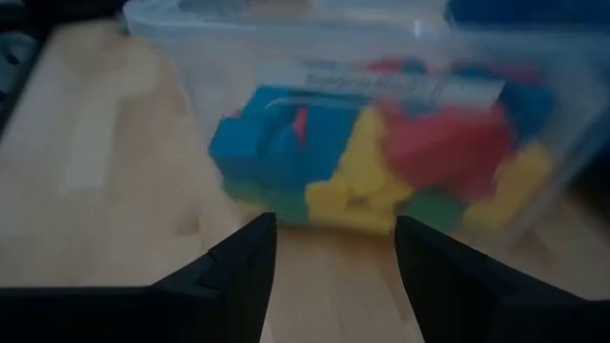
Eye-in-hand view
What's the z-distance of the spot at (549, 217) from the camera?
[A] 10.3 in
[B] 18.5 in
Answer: [A]
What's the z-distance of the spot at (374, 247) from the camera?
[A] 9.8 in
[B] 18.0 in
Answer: [A]
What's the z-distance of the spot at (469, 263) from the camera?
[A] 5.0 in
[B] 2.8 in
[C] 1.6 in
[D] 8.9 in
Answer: [B]
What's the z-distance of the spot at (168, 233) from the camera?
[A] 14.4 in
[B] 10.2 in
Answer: [B]
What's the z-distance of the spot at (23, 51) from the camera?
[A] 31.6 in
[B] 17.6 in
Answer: [B]
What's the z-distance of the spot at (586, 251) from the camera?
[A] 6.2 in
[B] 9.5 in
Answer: [B]
